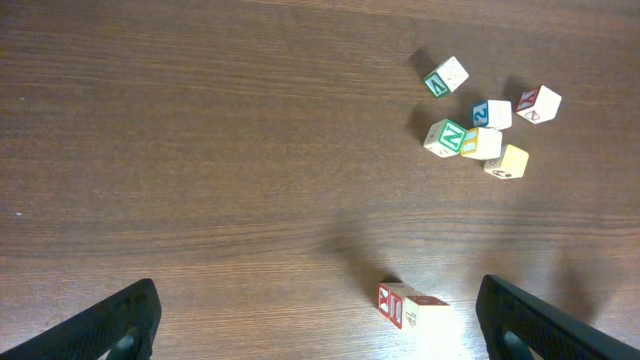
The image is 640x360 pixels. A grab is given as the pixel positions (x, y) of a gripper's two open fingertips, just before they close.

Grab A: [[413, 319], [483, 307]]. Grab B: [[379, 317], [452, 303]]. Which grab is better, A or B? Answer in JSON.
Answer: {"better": "B", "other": "finger_hits_object"}

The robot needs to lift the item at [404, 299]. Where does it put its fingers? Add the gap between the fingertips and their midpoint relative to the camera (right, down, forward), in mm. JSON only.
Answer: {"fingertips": [[399, 342], [433, 283]], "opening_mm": 62, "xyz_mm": [89, 122, 300]}

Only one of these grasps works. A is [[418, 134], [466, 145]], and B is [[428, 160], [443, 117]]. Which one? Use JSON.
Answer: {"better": "B", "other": "blocked"}

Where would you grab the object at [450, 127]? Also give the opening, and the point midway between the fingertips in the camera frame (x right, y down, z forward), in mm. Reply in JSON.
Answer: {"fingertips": [[440, 113], [444, 167]], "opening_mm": 63, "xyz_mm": [142, -48, 378]}

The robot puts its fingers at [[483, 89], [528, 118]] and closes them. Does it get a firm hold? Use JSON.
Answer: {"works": false, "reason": "finger_hits_object"}

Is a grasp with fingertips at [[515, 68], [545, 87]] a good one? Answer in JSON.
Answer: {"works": false, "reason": "misses"}

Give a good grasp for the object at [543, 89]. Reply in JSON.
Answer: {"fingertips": [[523, 126], [531, 86]]}

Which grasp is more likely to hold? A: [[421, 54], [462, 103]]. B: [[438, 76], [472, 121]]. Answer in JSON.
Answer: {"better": "A", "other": "finger_hits_object"}

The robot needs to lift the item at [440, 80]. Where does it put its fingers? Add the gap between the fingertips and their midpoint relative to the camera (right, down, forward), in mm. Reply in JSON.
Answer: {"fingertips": [[426, 67], [453, 93]], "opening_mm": 45, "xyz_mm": [141, -119, 383]}

